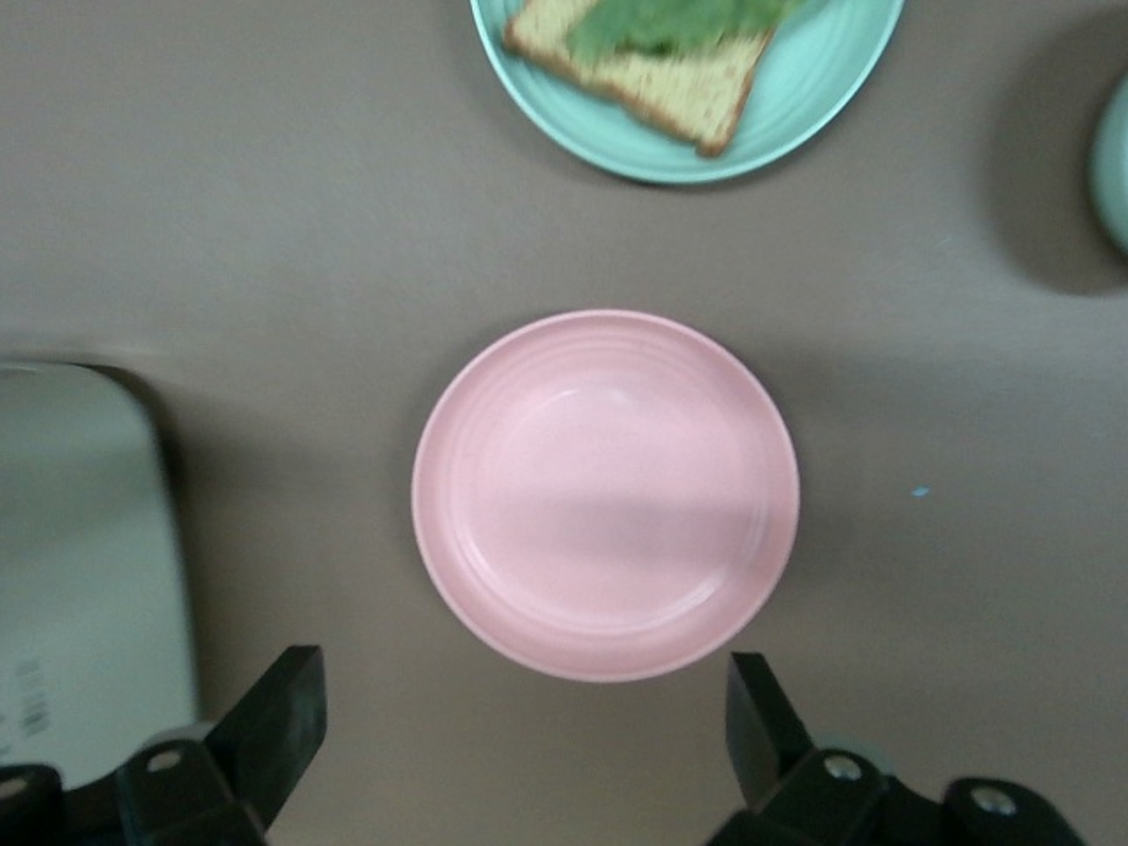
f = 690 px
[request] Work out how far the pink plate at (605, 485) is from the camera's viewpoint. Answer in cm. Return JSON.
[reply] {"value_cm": 37.7}
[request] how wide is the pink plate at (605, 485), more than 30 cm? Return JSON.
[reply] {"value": false}
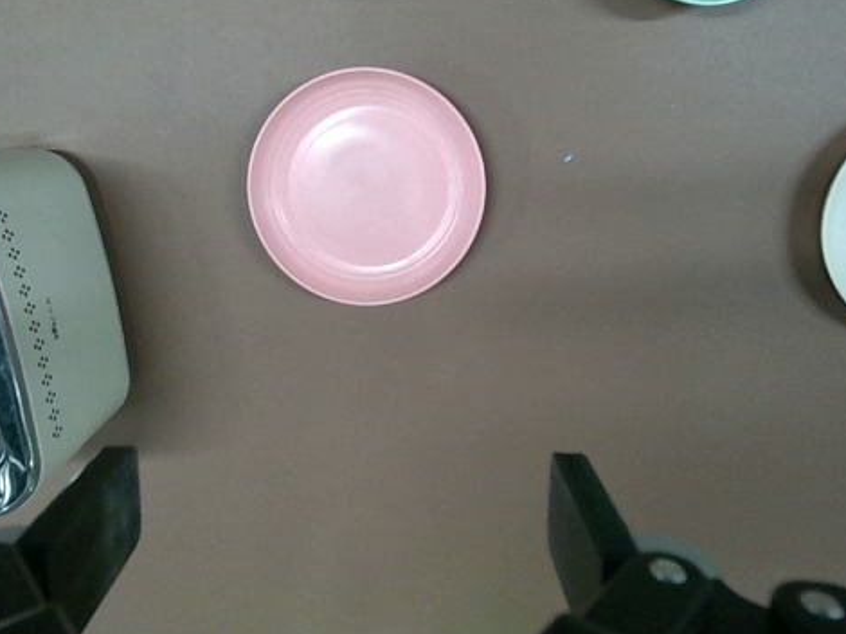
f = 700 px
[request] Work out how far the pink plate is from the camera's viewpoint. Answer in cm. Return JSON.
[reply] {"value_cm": 60.4}
